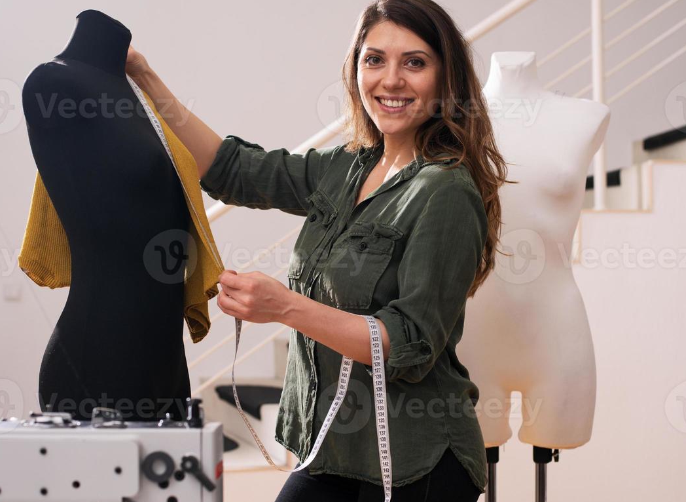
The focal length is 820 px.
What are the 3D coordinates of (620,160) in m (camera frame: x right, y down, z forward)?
(1.71, -0.56, 5.05)

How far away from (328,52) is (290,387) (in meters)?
3.45

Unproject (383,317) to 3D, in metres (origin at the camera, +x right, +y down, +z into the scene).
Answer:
(0.07, 0.11, 1.40)

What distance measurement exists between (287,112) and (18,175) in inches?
59.7

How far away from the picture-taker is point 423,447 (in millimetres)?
1480

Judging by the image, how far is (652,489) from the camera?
3203 mm

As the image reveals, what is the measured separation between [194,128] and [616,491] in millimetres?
2362

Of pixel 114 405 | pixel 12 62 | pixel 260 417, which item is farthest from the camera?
pixel 12 62

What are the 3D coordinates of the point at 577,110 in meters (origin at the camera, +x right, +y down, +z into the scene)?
(0.63, -0.38, 2.20)

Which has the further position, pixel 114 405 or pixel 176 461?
pixel 114 405

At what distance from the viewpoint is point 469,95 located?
1.64 meters

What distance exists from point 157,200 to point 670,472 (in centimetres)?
259

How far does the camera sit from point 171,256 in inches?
56.9

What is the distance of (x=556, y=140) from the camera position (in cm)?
215

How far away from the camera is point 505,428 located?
2.17 m

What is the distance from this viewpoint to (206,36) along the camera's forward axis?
15.3 feet

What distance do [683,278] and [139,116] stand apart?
234 centimetres

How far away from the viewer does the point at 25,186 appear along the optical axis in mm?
4480

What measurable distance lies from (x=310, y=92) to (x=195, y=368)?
1725mm

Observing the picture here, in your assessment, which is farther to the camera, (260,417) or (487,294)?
(260,417)

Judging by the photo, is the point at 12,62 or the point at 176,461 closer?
the point at 176,461

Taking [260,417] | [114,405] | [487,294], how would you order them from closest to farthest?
1. [114,405]
2. [487,294]
3. [260,417]

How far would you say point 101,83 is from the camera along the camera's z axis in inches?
56.9
